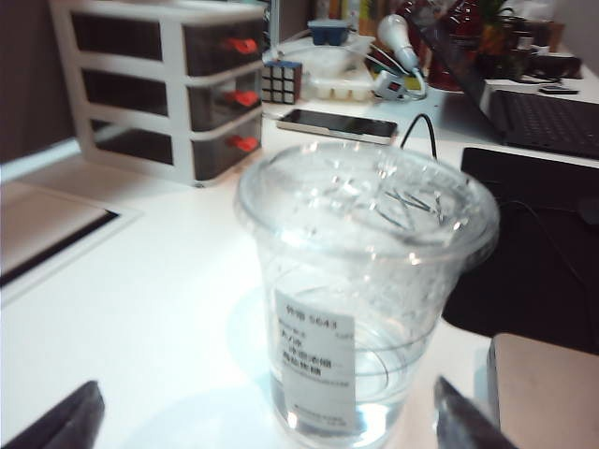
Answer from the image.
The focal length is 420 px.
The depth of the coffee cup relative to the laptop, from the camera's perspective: closer.
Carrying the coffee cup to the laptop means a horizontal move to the right in the frame.
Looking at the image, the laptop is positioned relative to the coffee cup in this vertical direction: down.
